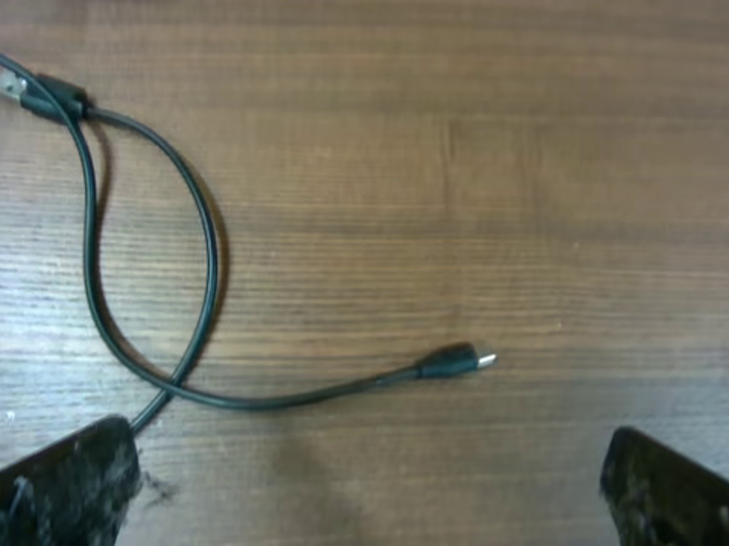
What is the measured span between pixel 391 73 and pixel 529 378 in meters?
0.132

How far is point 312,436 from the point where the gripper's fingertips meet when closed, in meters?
0.070

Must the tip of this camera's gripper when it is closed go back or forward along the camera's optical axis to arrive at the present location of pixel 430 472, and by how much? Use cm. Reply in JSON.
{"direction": "forward", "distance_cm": 6.4}

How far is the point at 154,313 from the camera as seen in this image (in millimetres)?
167

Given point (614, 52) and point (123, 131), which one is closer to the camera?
point (123, 131)

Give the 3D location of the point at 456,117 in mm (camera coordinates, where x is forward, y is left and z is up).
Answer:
(199, -37, 63)

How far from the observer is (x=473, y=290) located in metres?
0.178

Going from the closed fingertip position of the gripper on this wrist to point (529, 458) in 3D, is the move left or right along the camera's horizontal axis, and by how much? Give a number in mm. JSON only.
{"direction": "right", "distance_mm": 53}

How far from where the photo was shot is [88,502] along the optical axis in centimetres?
8.2

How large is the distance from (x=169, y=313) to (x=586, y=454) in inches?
5.87

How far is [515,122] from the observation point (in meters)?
0.201

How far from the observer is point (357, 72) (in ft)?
0.662

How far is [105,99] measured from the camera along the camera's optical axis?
0.189m

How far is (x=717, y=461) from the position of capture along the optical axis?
0.167 metres

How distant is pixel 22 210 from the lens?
0.174 metres

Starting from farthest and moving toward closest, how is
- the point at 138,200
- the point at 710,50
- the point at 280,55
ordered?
the point at 710,50 → the point at 280,55 → the point at 138,200

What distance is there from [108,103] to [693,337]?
0.237 metres

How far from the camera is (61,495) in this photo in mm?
75

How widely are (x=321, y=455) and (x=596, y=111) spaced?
0.176 metres

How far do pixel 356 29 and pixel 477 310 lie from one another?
128mm

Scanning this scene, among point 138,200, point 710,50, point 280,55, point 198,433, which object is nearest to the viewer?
point 198,433

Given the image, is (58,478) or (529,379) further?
(529,379)

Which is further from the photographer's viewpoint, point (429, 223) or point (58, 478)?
point (429, 223)

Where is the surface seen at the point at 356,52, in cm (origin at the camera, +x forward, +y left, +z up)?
(20.4, 0.3, 9.2)

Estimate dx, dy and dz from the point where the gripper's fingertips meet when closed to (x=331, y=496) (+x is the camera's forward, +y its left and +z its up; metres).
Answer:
(0.060, 0.012, -0.037)

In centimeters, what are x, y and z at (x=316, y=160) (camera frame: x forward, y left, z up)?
(18.8, 1.8, 4.3)

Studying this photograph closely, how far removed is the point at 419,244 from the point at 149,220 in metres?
0.097
